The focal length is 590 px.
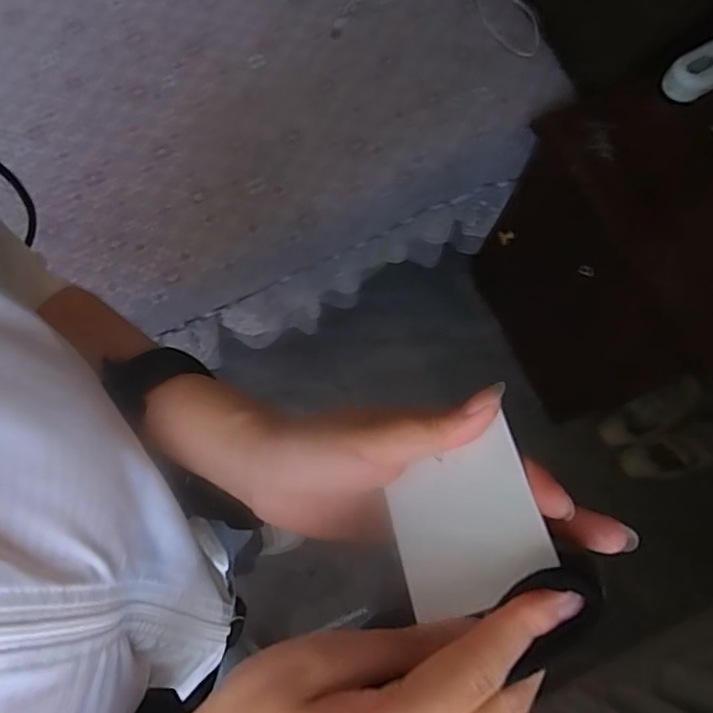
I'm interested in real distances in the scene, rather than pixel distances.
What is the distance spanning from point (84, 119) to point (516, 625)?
95.0 cm

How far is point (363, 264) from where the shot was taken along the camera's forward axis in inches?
43.42

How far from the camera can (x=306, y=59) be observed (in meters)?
0.981

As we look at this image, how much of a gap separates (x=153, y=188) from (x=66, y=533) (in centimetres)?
76.8

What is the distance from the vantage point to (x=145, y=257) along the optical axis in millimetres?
886

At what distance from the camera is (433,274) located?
1.352 m

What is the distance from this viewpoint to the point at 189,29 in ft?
3.162

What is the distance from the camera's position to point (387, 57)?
96.8cm

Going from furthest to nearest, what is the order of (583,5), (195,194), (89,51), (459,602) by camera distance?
1. (583,5)
2. (89,51)
3. (195,194)
4. (459,602)

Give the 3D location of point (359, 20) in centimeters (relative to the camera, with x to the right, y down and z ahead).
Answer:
(0.1, -54.2, 99.0)

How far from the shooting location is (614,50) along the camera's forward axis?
116.6cm

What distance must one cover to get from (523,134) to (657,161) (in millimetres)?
212

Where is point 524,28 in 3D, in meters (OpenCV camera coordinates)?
(0.262, -0.518, 0.987)

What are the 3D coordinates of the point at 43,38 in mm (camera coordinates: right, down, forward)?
(-505, -509, 941)

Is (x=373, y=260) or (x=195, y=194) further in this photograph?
(x=373, y=260)

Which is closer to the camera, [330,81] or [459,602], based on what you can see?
[459,602]

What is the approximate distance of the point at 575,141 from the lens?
904 millimetres

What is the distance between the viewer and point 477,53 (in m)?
0.968

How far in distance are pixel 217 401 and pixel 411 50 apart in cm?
86.7

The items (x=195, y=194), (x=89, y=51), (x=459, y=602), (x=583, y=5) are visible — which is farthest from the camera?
(x=583, y=5)

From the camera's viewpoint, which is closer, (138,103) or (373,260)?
(138,103)

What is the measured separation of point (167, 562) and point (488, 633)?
0.515ft

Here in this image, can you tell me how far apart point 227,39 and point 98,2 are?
0.213 meters
